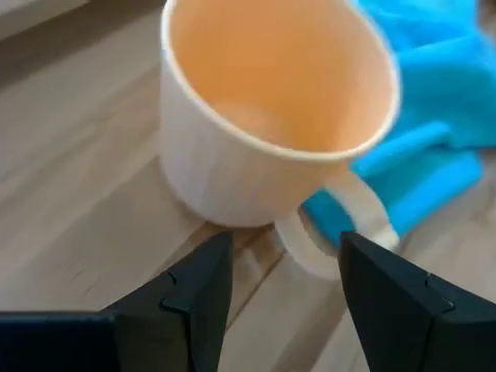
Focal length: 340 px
Prompt: Find the offset of the blue cloth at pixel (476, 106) from the fingertip point, expressed in the gripper frame. I need it in millimetres. Use a full sentence.
Response: Reaching the blue cloth means the fingers travel 147 millimetres to the right, 29 millimetres up and 154 millimetres forward.

